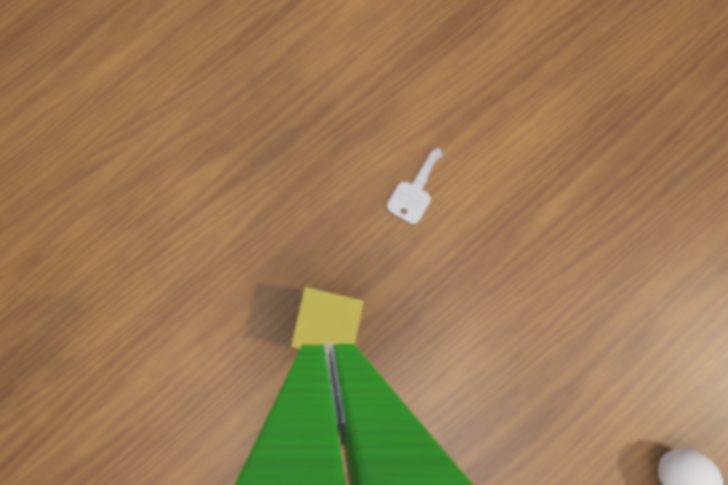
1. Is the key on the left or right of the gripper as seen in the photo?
Right
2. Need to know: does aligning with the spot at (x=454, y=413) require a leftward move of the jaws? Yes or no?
No
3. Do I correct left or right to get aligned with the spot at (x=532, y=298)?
Right
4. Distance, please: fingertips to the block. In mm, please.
115 mm
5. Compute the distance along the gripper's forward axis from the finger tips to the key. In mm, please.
156 mm
